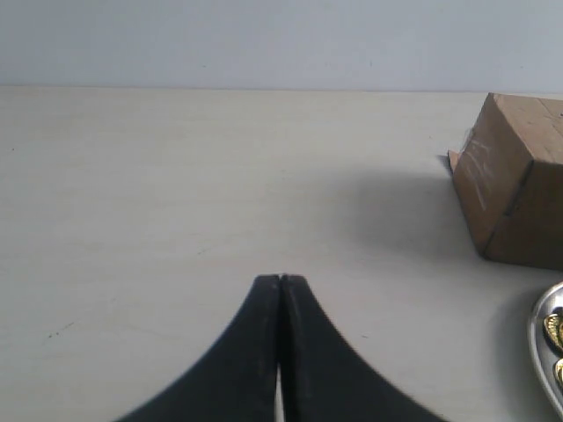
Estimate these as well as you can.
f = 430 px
What's the camera depth reading for the surface at (490,20) (mm)? Answer in JSON.
Answer:
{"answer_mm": 626}
I'd like the distance from the camera to the surface at (105,221). Give it in mm. Answer in JSON.
Answer:
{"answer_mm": 393}
How far from the camera would you say the surface at (497,37) is (mm)? Answer in JSON.
Answer:
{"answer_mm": 644}
Based on this photo, what's the distance between the surface at (492,47) and the surface at (105,221) (mm)? Answer in JSON.
Answer:
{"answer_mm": 593}
Guess how far the surface at (530,332) is from the lens. Give it in mm. Answer in JSON.
Answer:
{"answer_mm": 300}
Identify whichever of the surface at (361,222) and the surface at (406,301) lies farther from the camera. Answer in JSON.
Answer:
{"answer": "surface at (361,222)"}
Along the viewing direction, how far away is the surface at (492,47) (mm)? Answer in JSON.
Answer:
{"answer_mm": 654}
